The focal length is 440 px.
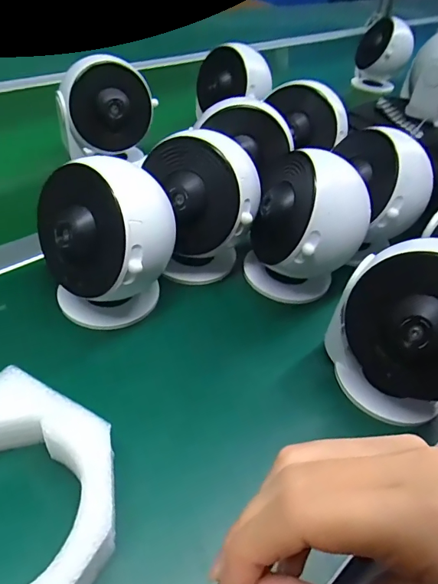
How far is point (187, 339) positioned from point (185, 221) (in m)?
0.099

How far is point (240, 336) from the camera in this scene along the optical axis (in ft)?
1.226

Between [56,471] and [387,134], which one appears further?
[387,134]

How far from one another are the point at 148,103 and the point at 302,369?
0.372 metres

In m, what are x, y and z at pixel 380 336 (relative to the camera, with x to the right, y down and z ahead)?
(0.110, 0.031, 0.299)

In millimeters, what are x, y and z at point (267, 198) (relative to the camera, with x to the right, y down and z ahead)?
(41, -79, 366)

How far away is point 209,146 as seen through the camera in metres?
0.348

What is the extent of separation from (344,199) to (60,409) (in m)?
0.275

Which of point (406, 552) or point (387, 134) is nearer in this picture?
point (406, 552)

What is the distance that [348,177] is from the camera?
364 millimetres

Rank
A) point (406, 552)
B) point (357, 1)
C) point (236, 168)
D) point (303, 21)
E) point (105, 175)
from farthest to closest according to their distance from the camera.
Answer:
point (303, 21) > point (357, 1) > point (236, 168) > point (105, 175) > point (406, 552)

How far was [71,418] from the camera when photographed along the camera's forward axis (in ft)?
0.849

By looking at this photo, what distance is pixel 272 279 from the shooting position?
41.5 cm

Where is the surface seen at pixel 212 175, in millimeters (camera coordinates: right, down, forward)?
(-5, -94, 354)

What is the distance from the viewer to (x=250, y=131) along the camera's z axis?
0.432 m

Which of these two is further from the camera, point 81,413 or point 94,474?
point 81,413

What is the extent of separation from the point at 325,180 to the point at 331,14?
56.13 inches

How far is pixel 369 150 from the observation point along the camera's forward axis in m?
0.406

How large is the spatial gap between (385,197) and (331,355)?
15.1cm

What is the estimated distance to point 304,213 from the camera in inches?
13.17

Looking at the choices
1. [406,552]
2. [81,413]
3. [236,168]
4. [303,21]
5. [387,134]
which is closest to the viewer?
[406,552]

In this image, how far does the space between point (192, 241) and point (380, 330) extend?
169mm

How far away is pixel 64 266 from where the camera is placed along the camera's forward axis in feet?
1.090
